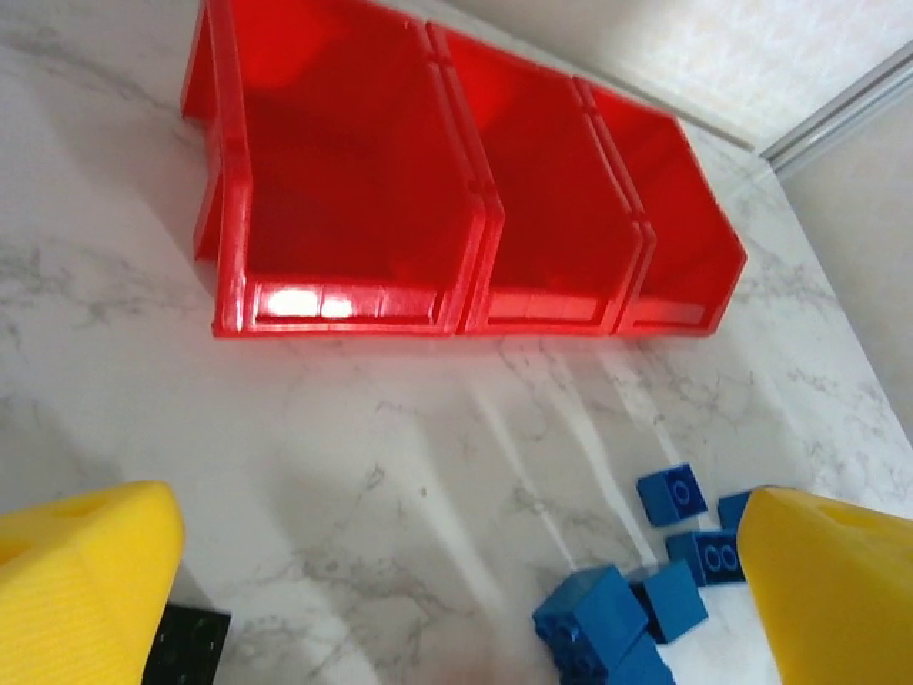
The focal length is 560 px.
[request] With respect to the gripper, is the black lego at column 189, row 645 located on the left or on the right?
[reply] left
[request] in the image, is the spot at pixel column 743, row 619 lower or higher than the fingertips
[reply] lower
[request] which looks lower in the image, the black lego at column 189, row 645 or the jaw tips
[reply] the black lego at column 189, row 645
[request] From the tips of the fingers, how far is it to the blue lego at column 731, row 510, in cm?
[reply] 35.2
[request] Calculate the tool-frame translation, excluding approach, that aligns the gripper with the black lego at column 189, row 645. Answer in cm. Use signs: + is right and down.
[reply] (-9.0, 10.6)
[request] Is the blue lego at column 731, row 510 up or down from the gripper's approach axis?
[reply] down
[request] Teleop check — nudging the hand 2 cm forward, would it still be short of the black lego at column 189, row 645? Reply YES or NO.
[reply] YES
